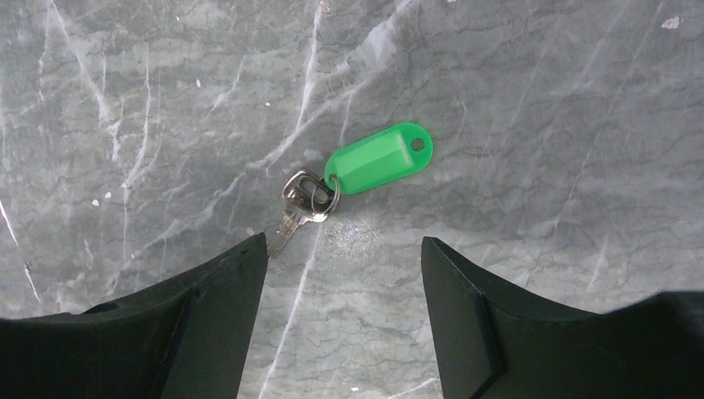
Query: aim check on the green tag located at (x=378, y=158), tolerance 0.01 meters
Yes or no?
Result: No
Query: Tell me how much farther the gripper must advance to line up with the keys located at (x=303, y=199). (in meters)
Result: 0.028
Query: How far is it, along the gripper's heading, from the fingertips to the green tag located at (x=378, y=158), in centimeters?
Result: 3.2
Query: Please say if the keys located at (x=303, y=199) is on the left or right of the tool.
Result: left
